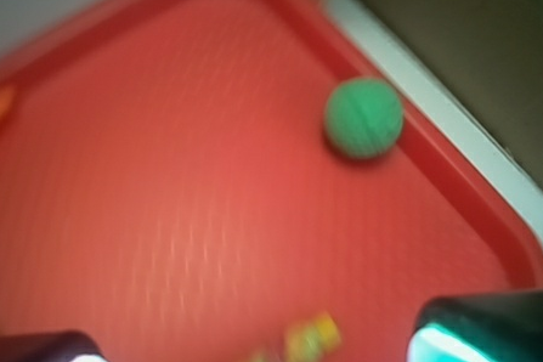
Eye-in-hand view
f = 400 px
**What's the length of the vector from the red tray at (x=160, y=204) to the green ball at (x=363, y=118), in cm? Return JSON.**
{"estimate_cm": 11.9}

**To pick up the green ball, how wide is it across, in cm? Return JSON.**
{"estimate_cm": 4.3}

